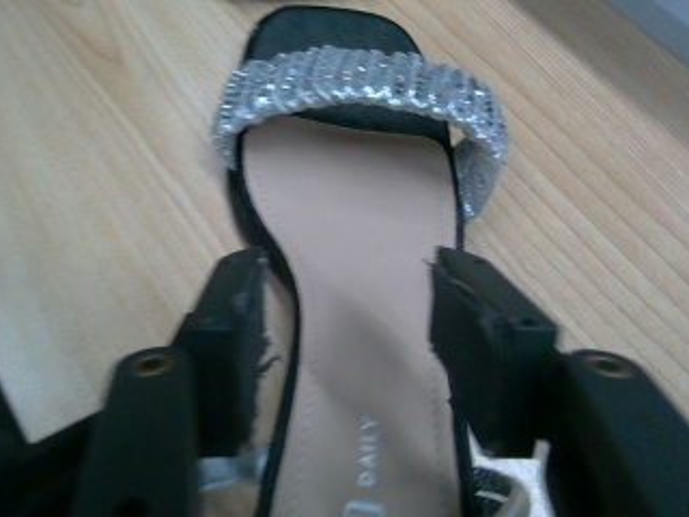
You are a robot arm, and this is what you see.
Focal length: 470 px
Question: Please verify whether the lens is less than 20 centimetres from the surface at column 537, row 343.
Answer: Yes

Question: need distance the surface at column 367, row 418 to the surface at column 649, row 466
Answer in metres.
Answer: 0.094 metres

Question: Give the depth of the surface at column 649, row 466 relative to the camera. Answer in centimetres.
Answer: 5.2 centimetres

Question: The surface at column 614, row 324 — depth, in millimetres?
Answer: 177 millimetres

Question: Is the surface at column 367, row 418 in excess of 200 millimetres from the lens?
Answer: No

